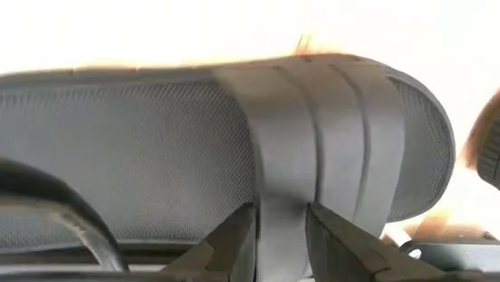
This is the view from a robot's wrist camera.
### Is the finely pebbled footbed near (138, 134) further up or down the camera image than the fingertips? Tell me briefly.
In the camera image, the finely pebbled footbed near (138, 134) appears further up.

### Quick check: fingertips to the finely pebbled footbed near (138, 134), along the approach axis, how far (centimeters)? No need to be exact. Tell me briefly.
Looks like 4 cm.

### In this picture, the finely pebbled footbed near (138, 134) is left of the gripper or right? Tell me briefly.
Left, judging by the image.

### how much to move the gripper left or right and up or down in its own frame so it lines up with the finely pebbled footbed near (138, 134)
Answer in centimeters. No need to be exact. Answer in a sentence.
Shift 7 cm to the left and 2 cm up.

